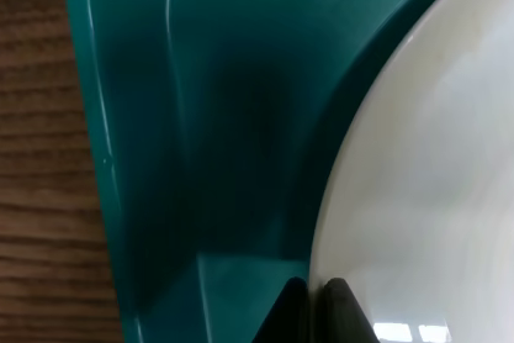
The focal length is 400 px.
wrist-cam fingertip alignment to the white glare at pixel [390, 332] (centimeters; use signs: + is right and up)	(2.0, -1.2)
